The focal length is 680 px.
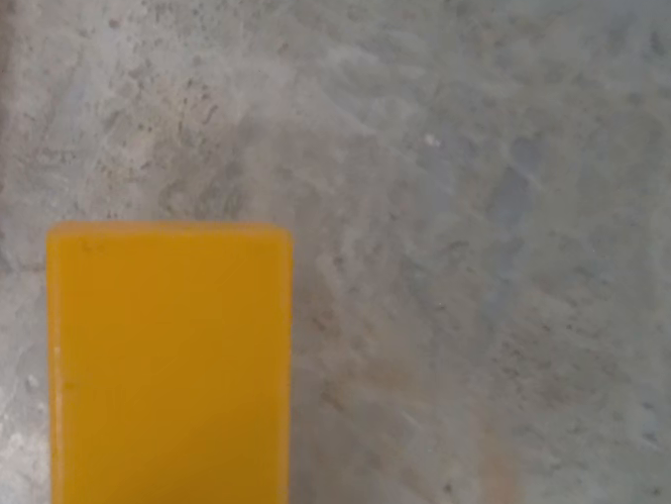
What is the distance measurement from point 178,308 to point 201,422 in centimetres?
1.3

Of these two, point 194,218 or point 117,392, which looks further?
point 194,218

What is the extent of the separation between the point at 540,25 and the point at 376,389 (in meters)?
0.06

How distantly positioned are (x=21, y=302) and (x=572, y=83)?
0.10m

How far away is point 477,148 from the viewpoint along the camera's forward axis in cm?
11.7

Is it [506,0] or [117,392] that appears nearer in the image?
[117,392]

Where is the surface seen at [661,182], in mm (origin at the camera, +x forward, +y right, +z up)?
(122, 48, 10)

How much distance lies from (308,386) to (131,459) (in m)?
0.04

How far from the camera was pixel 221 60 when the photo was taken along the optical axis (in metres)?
0.11

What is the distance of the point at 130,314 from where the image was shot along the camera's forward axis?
0.249 ft

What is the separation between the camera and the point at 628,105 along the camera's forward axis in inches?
4.73

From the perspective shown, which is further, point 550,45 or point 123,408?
point 550,45

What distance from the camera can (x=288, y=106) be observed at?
0.365 ft

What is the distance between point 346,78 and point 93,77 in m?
0.04

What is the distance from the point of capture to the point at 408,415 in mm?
120

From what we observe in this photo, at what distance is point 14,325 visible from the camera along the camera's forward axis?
0.354 feet

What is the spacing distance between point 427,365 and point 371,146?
3.5 cm

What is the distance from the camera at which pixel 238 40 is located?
0.356 feet

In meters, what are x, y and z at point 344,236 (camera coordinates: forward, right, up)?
(0.115, 0.000, 0.002)

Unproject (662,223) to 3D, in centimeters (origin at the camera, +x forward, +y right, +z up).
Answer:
(12.3, 4.8, 0.4)

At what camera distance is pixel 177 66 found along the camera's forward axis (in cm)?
10.7
